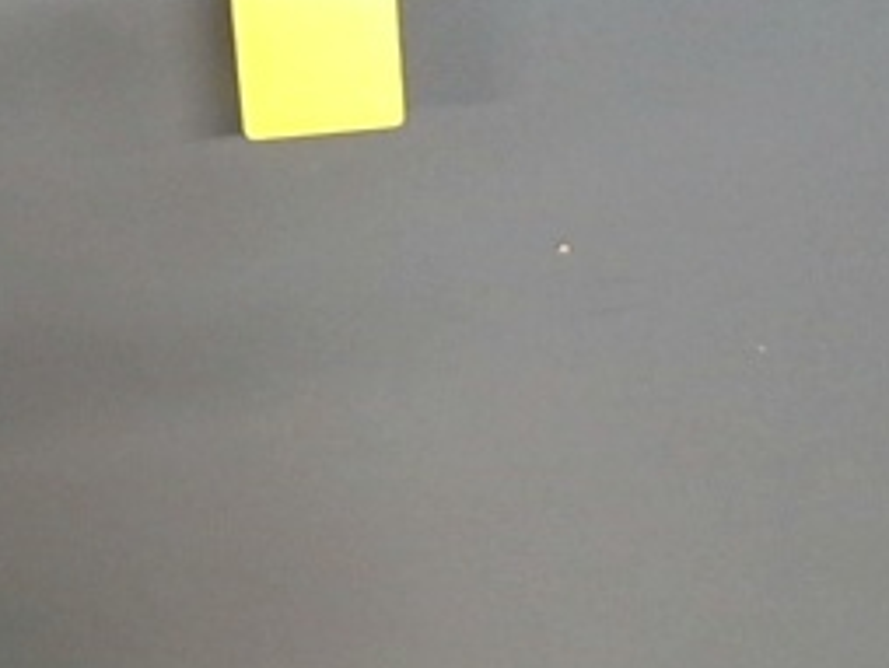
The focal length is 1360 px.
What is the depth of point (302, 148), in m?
0.46
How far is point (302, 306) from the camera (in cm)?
48.0
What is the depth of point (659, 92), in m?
0.46
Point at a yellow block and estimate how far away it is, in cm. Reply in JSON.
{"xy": [320, 29], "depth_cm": 40.5}
